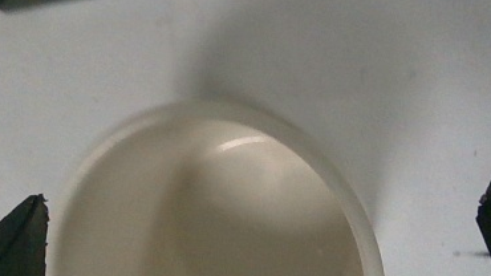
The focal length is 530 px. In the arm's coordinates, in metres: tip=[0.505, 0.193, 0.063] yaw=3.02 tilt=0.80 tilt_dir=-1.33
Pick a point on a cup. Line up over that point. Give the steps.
Cup: at (218, 259)
Going straight down, the gripper lands at: (318, 197)
Error right in the picture ≈ -0.041 m
Error up in the picture ≈ -0.026 m
Picture right, in the arm's axes = (cos(yaw), sin(yaw)) = (cos(3.02), sin(3.02)) = (-0.993, 0.121)
Picture up, in the arm's axes = (-sin(yaw), cos(yaw)) = (-0.121, -0.993)
Move = error right × picture right + error up × picture up = -0.041 × (-0.993, 0.121) + (-0.026) × (-0.121, -0.993) = (0.044, 0.021) m
Goal = tip + move = (0.505, 0.193) + (0.044, 0.021) = (0.549, 0.214) m
Length of the move = √(0.044² + 0.021²) = 0.049 m
Lined up before the move (within 0.02 m)? 0.049 ≥ 0.02, so no
